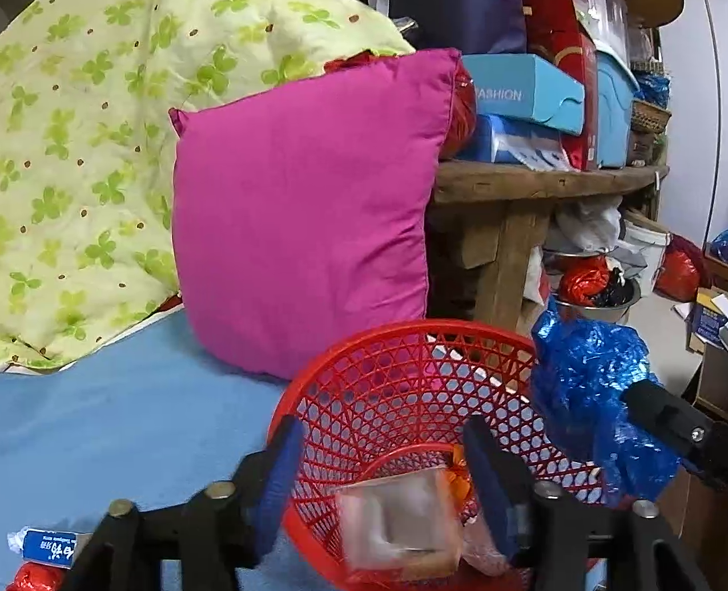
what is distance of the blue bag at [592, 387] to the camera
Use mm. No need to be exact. 126 mm.
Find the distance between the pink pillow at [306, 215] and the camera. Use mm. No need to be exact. 309 mm.
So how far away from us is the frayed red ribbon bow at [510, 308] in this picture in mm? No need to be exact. I don't see a frayed red ribbon bow.
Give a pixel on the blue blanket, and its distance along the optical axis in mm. [95, 426], 367 mm
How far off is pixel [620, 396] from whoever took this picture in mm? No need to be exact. 115 mm.
